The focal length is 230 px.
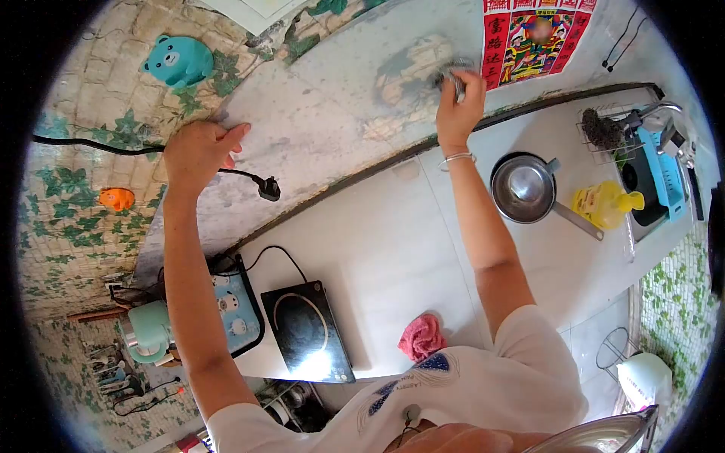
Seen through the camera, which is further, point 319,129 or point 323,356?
point 323,356

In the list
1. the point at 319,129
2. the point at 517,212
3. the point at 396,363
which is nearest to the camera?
the point at 319,129

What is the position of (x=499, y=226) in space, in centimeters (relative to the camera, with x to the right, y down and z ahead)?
(19.0, -2.1, 31.1)

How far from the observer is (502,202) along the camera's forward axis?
431 millimetres

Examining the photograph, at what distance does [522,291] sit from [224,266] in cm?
101.1

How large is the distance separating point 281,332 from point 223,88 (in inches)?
30.44

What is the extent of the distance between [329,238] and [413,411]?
1.816 ft

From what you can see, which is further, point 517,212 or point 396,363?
point 396,363

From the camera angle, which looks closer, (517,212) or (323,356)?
(517,212)

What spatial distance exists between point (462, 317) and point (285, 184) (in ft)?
1.836

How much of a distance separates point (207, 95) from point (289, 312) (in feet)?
2.227

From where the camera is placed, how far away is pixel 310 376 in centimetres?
71.1

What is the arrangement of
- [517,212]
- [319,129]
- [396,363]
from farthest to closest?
[396,363], [517,212], [319,129]

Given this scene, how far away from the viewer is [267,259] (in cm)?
83.1

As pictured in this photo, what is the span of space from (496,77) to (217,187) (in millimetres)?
551

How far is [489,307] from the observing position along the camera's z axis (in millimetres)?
294

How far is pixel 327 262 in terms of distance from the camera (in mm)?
714

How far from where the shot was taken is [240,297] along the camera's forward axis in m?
0.798

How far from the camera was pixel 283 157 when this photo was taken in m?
0.375

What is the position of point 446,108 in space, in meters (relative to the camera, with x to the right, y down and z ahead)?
(0.109, -0.195, 0.291)

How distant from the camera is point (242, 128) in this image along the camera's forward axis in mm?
238

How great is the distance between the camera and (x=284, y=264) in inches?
32.52

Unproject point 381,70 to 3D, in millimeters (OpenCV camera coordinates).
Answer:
(12, -218, 241)
